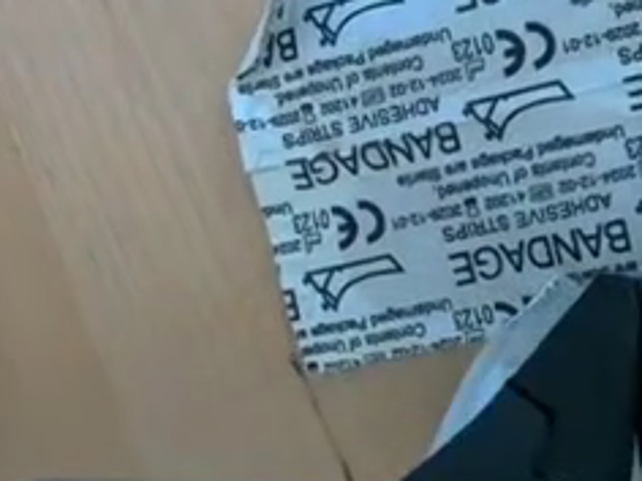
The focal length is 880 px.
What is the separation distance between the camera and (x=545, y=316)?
0.108 metres

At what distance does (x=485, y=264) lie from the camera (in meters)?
0.110

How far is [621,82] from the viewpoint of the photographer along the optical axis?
0.328 feet

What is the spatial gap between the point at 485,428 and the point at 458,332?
45 mm

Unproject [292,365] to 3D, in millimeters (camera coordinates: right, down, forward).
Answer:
(-3, 16, 123)

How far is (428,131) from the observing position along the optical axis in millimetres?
110

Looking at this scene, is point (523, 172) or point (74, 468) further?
point (74, 468)

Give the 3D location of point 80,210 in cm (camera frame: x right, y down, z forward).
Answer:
(-3.1, -0.4, 13.1)

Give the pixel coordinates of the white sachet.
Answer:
(488,395)

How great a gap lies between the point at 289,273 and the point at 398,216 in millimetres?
17

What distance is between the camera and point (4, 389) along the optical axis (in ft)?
0.457

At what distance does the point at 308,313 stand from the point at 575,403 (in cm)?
5.5

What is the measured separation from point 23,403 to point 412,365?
0.057 m

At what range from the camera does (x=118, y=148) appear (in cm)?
12.8

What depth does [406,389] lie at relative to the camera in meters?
0.117

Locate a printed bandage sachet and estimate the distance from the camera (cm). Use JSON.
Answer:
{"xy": [594, 72], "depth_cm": 10.1}

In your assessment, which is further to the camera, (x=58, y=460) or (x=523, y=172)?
(x=58, y=460)

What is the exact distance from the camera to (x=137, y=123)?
4.96 inches
